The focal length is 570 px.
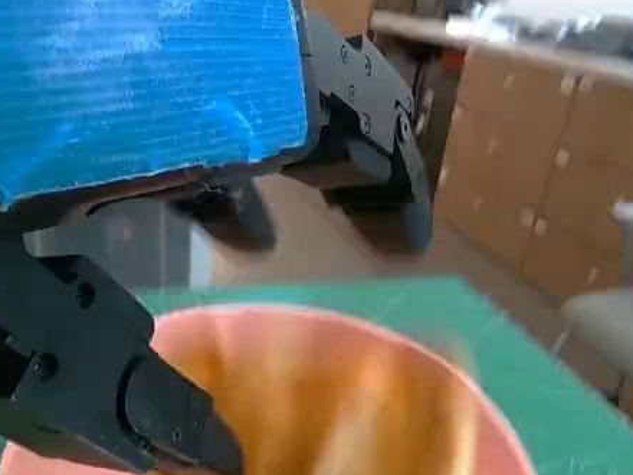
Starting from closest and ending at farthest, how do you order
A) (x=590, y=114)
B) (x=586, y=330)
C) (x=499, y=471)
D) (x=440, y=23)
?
1. (x=499, y=471)
2. (x=586, y=330)
3. (x=590, y=114)
4. (x=440, y=23)

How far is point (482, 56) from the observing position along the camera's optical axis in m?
2.315

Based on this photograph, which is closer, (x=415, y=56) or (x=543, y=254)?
(x=543, y=254)

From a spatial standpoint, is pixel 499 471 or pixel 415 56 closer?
pixel 499 471

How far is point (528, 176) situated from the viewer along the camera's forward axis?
6.806 feet

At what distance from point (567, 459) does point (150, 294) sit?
0.340 metres

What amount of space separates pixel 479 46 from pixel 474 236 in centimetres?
77.3

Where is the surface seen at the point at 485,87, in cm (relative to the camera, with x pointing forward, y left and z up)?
(229.1, -67.9, 60.3)

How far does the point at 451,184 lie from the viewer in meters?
2.496

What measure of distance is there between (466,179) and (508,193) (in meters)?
0.260

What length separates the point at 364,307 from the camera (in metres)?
0.508

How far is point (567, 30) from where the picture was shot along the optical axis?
224.0cm

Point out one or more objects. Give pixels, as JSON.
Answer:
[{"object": "bread", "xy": [337, 451]}]

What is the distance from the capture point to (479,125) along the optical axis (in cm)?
232.3

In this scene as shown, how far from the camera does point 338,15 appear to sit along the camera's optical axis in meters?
3.168

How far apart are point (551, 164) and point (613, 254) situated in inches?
15.35

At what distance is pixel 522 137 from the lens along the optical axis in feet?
6.900

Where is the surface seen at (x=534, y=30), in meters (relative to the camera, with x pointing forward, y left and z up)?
(2.428, -0.927, 0.878)
